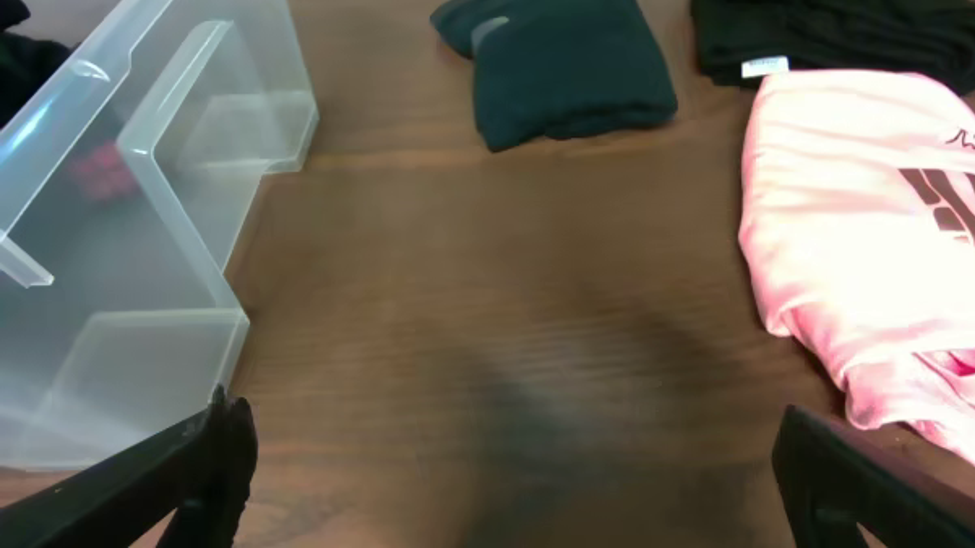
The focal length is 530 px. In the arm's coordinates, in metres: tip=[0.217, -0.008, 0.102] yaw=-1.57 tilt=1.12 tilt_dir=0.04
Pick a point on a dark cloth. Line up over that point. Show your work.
Dark cloth: pixel (834, 15)
Where the gripper would land: below the picture
Offset right in the picture ≈ 0.181 m
Offset up in the picture ≈ 0.270 m
Picture right, in the arm's axes = (cos(yaw), sin(yaw)) = (cos(-1.57), sin(-1.57)) = (0.001, -1.000)
Picture up, in the arm's axes = (-sin(yaw), cos(yaw)) = (1.000, 0.001)
Move = offset right × picture right + offset up × picture up = 0.181 × (0.001, -1.000) + 0.270 × (1.000, 0.001) = (0.270, -0.181) m
Goal = tip + move = (0.217, -0.008) + (0.270, -0.181) = (0.487, -0.189) m
Distance to move = √(0.270² + (-0.181)²) = 0.325 m
Lined up before the move (within 0.02 m)? 0.325 ≥ 0.02, so no
